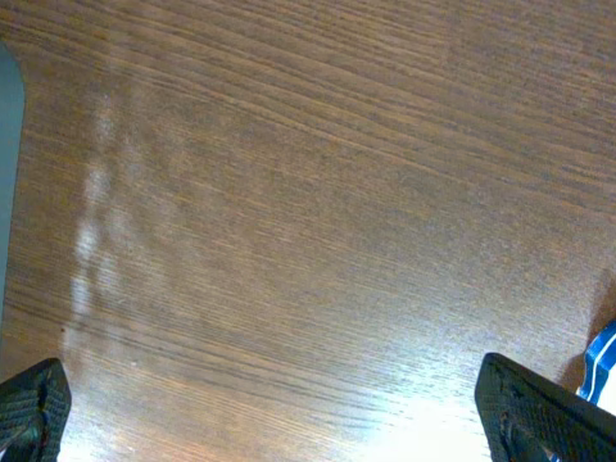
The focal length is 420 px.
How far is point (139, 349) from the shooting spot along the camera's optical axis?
0.264 m

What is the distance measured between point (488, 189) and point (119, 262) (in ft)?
0.706

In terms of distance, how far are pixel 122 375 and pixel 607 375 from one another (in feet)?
0.968

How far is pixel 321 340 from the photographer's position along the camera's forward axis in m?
0.254

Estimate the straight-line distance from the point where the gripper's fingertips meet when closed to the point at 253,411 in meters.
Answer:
0.198

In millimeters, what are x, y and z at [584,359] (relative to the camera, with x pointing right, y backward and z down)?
(157, -248, 74)

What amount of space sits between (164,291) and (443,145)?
0.594ft

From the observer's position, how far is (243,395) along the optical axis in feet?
0.881

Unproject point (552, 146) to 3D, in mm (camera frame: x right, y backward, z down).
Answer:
(123, -218, -42)

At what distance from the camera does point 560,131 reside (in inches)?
8.50

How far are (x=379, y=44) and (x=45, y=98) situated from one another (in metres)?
0.185

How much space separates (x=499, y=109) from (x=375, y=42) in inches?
2.78

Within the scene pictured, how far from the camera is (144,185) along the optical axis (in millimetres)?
235

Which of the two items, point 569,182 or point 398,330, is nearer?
point 569,182

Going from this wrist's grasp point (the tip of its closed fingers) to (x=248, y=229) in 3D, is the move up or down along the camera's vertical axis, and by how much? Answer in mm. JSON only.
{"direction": "up", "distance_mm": 35}

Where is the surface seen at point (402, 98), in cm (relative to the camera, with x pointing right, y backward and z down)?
(4.7, -21.6, -6.7)

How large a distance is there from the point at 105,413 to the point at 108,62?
9.10 inches

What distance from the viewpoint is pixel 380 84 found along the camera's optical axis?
21.4 cm

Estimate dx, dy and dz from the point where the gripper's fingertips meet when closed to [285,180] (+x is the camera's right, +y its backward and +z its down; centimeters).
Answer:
(-0.5, -13.5, -6.2)

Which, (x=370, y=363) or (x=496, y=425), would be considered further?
(x=370, y=363)

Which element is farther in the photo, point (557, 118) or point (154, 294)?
point (154, 294)

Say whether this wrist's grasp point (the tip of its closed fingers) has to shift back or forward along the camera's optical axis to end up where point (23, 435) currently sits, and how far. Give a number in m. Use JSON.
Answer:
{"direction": "back", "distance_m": 0.019}

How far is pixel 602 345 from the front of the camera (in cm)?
24.4

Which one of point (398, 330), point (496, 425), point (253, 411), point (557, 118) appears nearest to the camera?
point (496, 425)

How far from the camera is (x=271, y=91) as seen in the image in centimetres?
21.8

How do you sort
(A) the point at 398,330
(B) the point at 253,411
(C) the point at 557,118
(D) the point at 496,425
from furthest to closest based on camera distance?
1. (B) the point at 253,411
2. (A) the point at 398,330
3. (C) the point at 557,118
4. (D) the point at 496,425

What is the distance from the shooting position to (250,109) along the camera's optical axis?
8.69 inches
